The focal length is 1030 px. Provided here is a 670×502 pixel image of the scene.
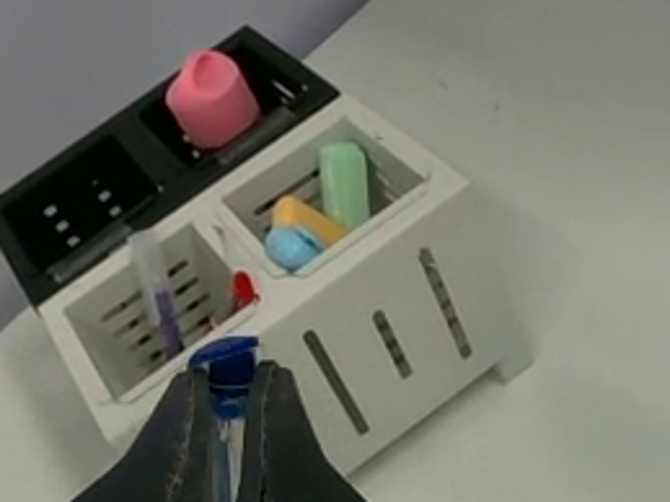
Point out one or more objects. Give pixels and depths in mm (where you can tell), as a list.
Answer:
- black box (76, 218)
- white box (438, 314): 469 mm

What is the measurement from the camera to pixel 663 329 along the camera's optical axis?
0.511 m

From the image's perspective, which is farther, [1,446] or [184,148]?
[1,446]

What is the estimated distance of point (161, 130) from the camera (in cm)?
57.3

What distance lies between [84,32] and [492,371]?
36.0 centimetres

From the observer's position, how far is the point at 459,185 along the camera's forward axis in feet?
1.443

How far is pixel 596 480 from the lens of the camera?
467 millimetres

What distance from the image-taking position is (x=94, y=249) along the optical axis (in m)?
0.498

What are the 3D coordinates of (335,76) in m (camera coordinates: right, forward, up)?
(-0.001, 0.761, 0.129)

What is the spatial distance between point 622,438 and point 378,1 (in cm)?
45.0

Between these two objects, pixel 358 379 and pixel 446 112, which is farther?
pixel 446 112

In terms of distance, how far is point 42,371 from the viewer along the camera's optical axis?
0.651 meters

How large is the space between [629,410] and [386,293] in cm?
13.5

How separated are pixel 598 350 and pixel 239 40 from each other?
10.33 inches

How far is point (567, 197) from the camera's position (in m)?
0.596

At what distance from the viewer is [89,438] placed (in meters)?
0.593

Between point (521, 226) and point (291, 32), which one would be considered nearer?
point (521, 226)

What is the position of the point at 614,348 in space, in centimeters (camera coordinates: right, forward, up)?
(13.8, 51.3, -4.8)
